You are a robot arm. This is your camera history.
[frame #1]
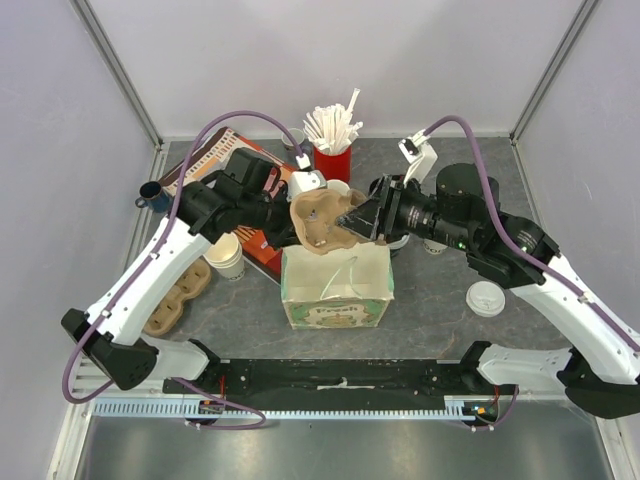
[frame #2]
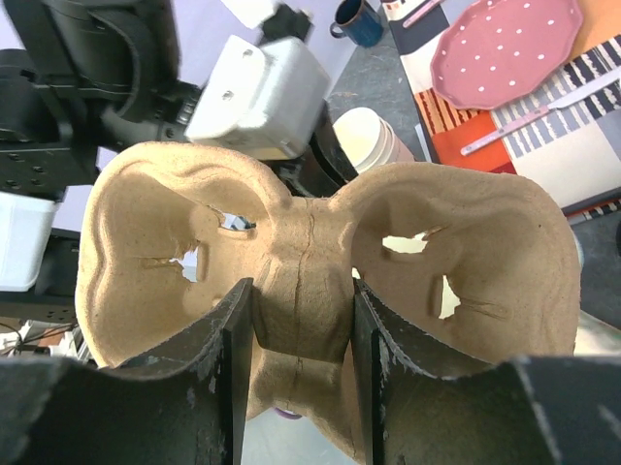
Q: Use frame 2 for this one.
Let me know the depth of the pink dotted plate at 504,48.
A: 537 millimetres
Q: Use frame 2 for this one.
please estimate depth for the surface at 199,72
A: 687 millimetres
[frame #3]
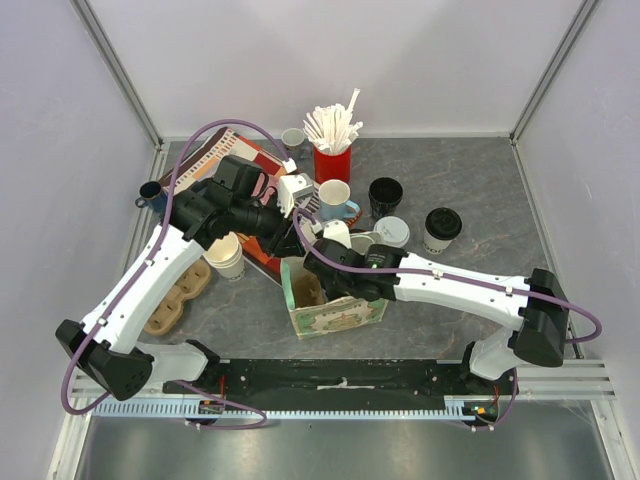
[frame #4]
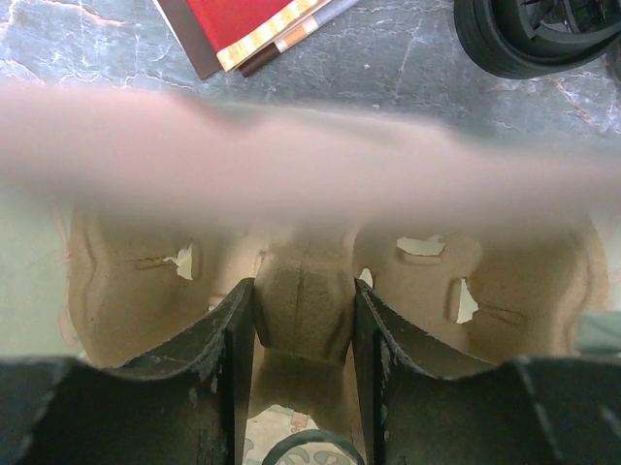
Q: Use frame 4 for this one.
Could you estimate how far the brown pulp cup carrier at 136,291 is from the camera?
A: 176 millimetres
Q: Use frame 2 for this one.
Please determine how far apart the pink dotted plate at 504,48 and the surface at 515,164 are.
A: 179 millimetres
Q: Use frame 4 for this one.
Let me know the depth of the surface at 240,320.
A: 105 millimetres
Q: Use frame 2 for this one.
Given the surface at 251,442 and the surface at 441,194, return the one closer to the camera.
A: the surface at 441,194
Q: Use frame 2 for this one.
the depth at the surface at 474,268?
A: 160 millimetres
